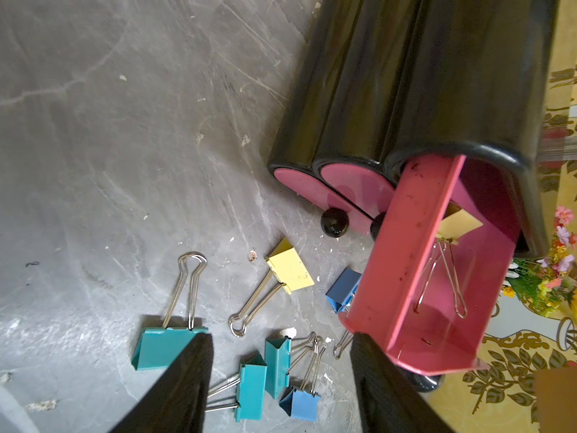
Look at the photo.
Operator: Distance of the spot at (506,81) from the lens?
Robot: 113mm
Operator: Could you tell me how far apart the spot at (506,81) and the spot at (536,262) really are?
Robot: 568mm
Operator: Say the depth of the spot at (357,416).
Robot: 404mm
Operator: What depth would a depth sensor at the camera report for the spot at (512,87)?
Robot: 113mm
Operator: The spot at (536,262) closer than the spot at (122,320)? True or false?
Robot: False
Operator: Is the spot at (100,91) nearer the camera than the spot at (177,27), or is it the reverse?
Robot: The spot at (100,91)
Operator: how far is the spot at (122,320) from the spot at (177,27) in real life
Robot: 210mm
